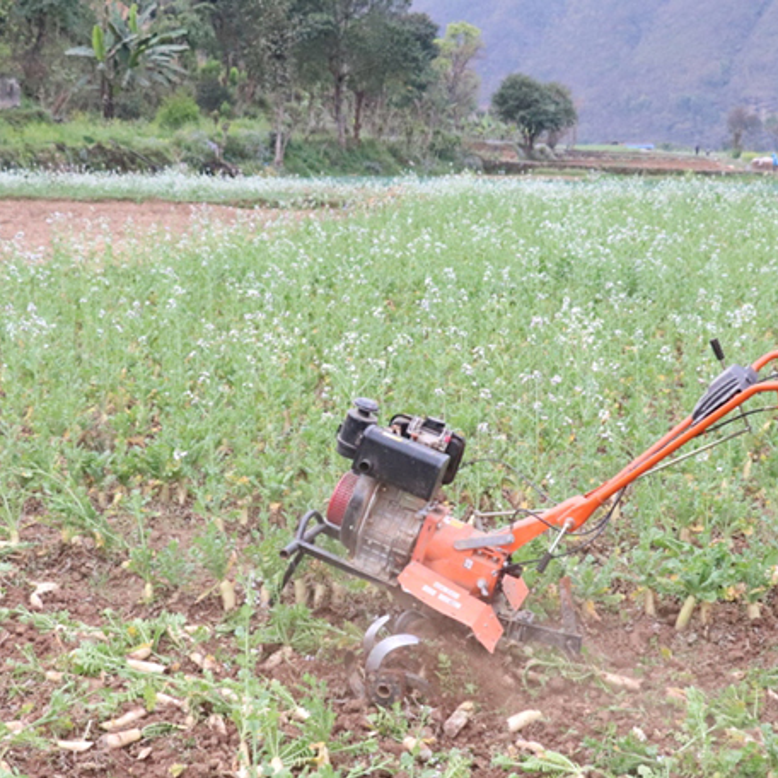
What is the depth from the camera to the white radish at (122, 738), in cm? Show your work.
Edges: (98, 743), (142, 735)
Actual span across the line of sight ≈ 16.7 cm
Span in pixels = sqrt((142 - 98)^2 + (743 - 735)^2) = 45 px
Focal length ≈ 1040 px
Depth = focal length * actual span / span in pixels = 1040 * 16.7 / 45 = 386.0 cm
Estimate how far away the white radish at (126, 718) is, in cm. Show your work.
Edges: (103, 729), (146, 711)
Actual span across the line of sight ≈ 17.9 cm
Span in pixels = sqrt((146 - 103)^2 + (729 - 711)^2) = 47 px
Depth = focal length * actual span / span in pixels = 1040 * 17.9 / 47 = 396.1 cm
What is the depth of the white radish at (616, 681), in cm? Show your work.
Edges: (597, 675), (642, 687)
Actual span across the line of sight ≈ 19.1 cm
Span in pixels = sqrt((642 - 597)^2 + (687 - 675)^2) = 47 px
Depth = focal length * actual span / span in pixels = 1040 * 19.1 / 47 = 422.6 cm
